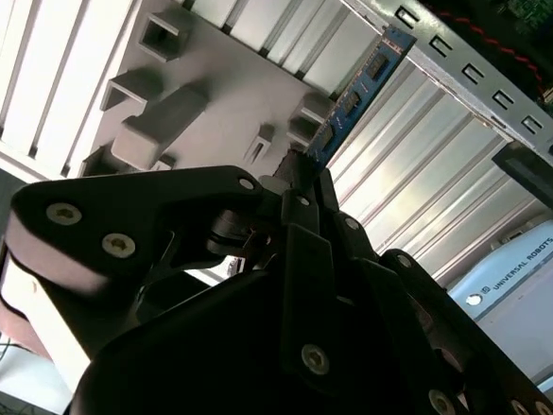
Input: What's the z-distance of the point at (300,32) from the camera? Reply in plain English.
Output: About 33.6 centimetres from the camera.
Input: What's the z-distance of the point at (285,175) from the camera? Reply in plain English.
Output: About 15.2 centimetres from the camera.
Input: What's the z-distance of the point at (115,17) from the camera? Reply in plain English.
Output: About 34.1 centimetres from the camera.
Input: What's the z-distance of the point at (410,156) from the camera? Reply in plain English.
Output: About 38.4 centimetres from the camera.
